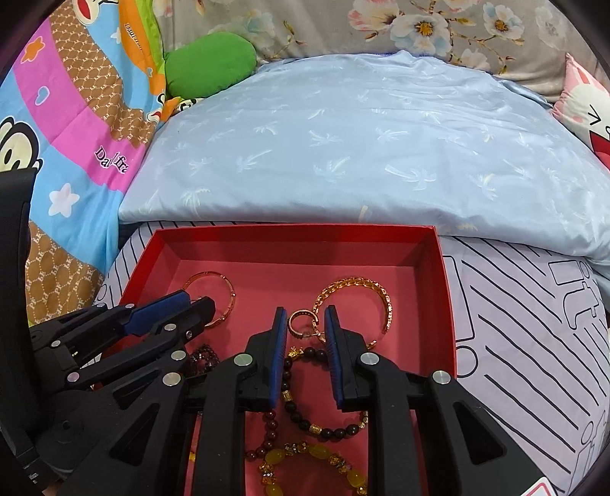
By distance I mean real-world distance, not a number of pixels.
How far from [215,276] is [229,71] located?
29.93 inches

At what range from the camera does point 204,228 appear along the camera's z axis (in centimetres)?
18.5

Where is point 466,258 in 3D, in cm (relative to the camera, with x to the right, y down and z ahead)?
(14.1, 0.2, 17.4)

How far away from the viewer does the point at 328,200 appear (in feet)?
0.647

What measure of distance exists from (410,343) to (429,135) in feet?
0.818

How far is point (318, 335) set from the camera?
0.529 feet

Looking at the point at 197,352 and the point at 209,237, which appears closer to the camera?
the point at 197,352

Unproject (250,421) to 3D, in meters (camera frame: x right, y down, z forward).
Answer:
(-0.039, 0.114, 0.133)

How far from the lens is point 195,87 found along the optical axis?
1.826 feet

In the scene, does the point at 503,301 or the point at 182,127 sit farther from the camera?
the point at 182,127

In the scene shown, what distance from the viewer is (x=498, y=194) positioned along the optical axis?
0.559 ft

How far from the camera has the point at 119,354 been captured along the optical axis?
72mm

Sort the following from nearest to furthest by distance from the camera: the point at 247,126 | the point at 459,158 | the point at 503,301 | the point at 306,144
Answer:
the point at 503,301, the point at 459,158, the point at 306,144, the point at 247,126

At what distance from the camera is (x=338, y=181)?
21.0cm

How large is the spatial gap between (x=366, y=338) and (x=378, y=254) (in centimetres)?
6.3

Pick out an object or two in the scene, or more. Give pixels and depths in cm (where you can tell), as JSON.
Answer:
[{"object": "wide gold chain bangle", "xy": [355, 286]}, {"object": "striped sheet", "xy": [534, 343]}, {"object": "red box", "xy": [439, 268], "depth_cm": 12.8}, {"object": "dark bead bracelet", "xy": [305, 412]}]

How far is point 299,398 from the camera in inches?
5.45

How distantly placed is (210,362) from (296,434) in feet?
0.272
